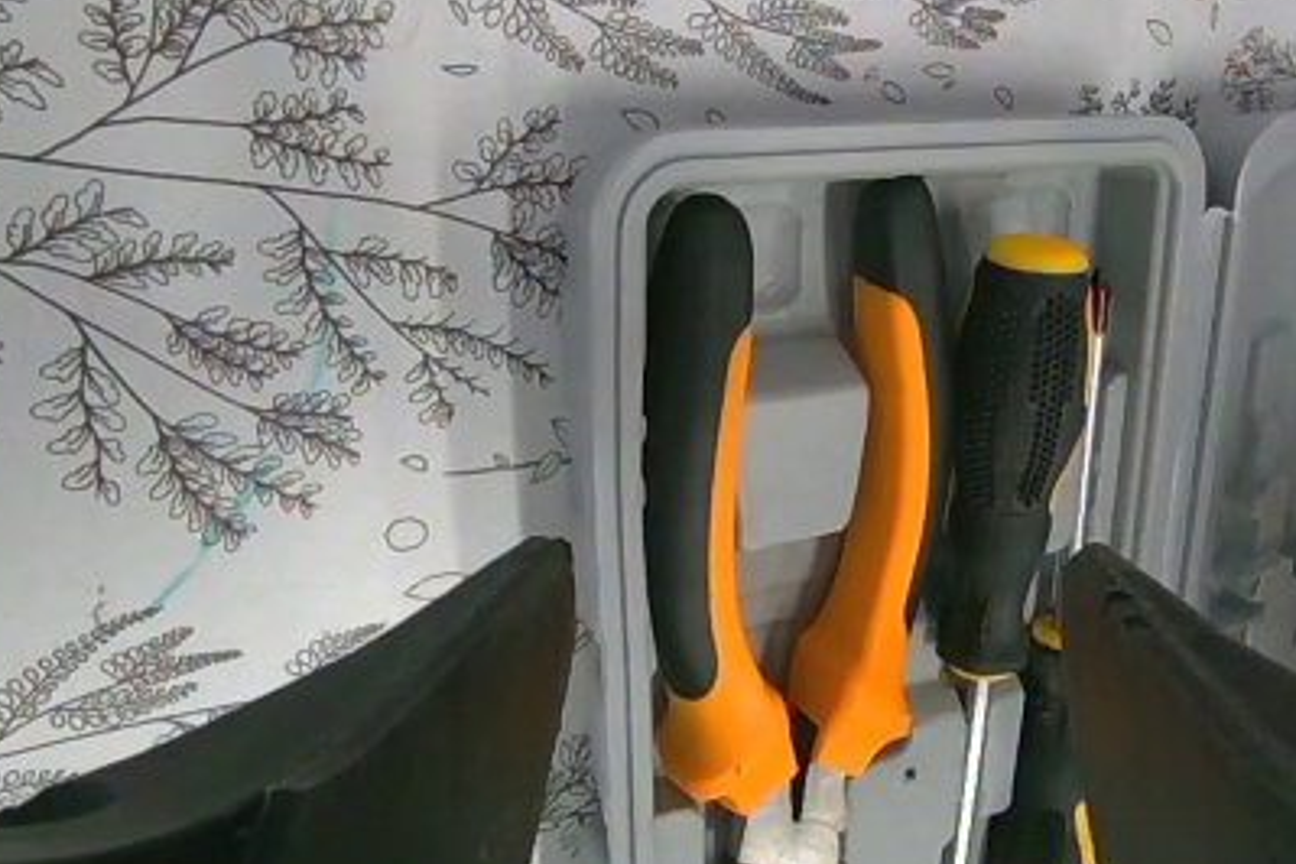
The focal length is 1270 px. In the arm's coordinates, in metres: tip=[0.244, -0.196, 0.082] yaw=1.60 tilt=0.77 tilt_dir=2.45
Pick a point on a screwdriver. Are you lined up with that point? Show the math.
Screwdriver: at (1018, 365)
Going straight down, the gripper lands at: (637, 441)
Gap right in the picture ≈ 0.065 m
Gap up in the picture ≈ 0.004 m
Picture right, in the arm's axes = (cos(yaw), sin(yaw)) = (cos(1.60), sin(1.60)) = (-0.029, 1.000)
Picture up, in the arm's axes = (-sin(yaw), cos(yaw)) = (-1.000, -0.029)
Move = gap right × picture right + gap up × picture up = 0.065 × (-0.029, 1.000) + 0.004 × (-1.000, -0.029) = (-0.006, 0.065) m
Target = tip + move = (0.244, -0.196) + (-0.006, 0.065) = (0.238, -0.131) m
Distance to move = √((-0.006)² + 0.065²) = 0.065 m
Lined up (within 0.02 m)? 0.065 ≥ 0.02, so no
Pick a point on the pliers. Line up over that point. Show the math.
Pliers: at (729, 755)
Going straight down, the gripper lands at: (637, 441)
Gap right in the picture ≈ 0.013 m
Gap up in the picture ≈ -0.058 m
Picture right, in the arm's axes = (cos(yaw), sin(yaw)) = (cos(1.60), sin(1.60)) = (-0.029, 1.000)
Picture up, in the arm's axes = (-sin(yaw), cos(yaw)) = (-1.000, -0.029)
Move = gap right × picture right + gap up × picture up = 0.013 × (-0.029, 1.000) + (-0.058) × (-1.000, -0.029) = (0.058, 0.015) m
Target = tip + move = (0.244, -0.196) + (0.058, 0.015) = (0.302, -0.181) m
Distance to move = √(0.058² + 0.015²) = 0.060 m
Already lined up (within 0.02 m)? 0.060 ≥ 0.02, so no
